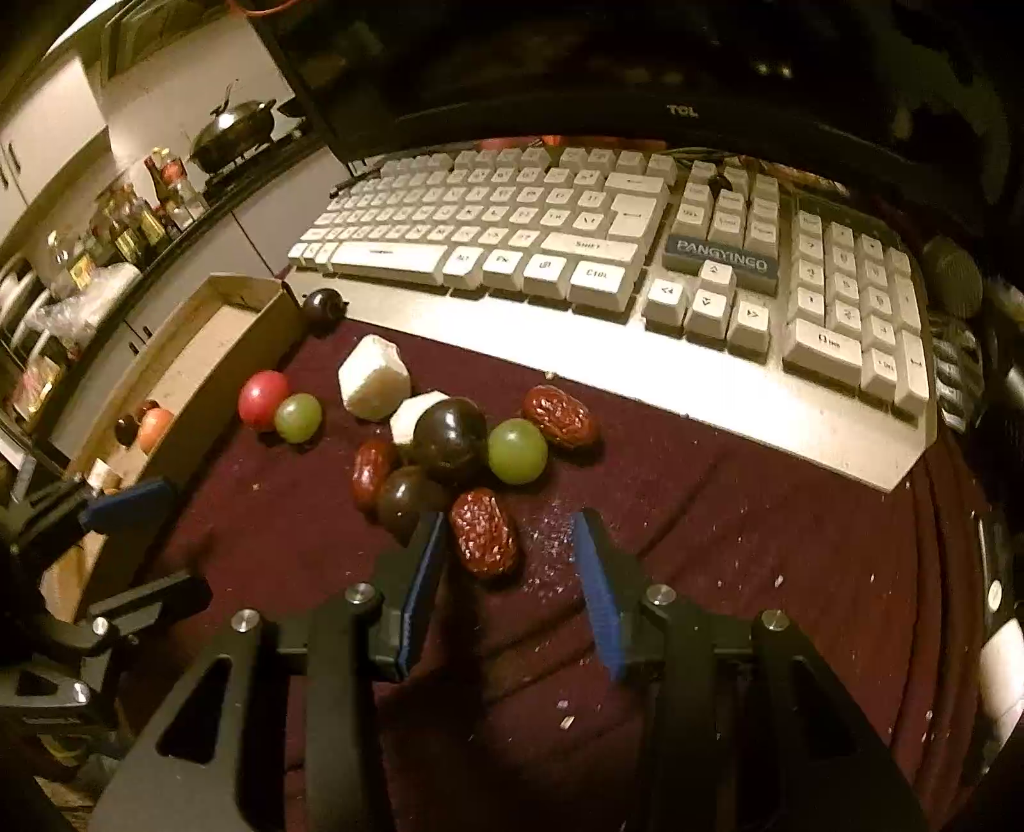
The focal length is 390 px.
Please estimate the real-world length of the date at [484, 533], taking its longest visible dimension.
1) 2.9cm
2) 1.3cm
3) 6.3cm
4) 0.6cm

1) 2.9cm

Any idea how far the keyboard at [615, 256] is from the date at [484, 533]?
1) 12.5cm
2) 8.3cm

1) 12.5cm

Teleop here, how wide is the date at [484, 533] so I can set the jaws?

1.9cm

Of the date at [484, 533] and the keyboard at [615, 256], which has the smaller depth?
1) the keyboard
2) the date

2) the date

